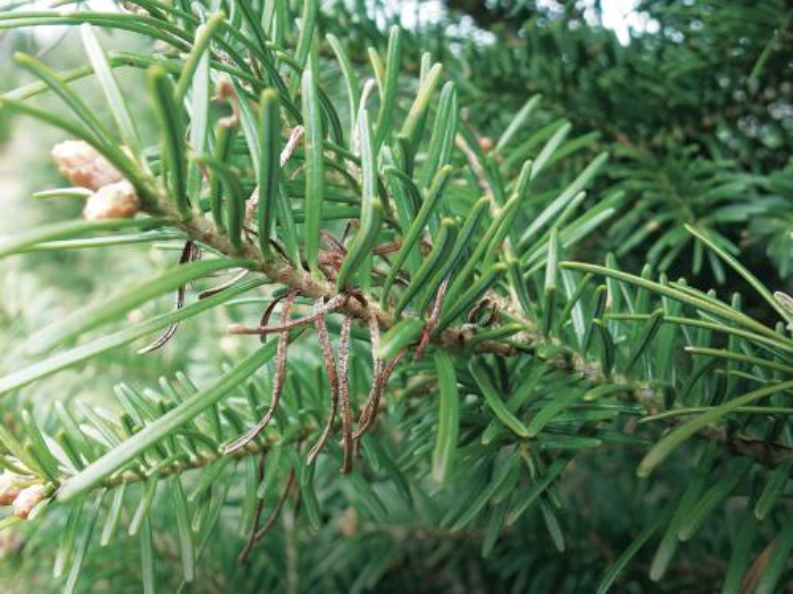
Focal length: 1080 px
The curled brown needle at (330,380) sits 12.9 centimetres from the camera.
The picture puts the pale bud at (84,165) at a depth of 11.3 centimetres.
By my estimate, pixel (536,346) is 14.9 centimetres from the camera.
Given pixel (111,309) and pixel (549,338), the farther one from the lens is pixel (549,338).
The scene depth at pixel (138,407) is 15.3 centimetres.
The estimated distance from pixel (138,407) to the curled brown needle at (330,380) is 3.8 centimetres.
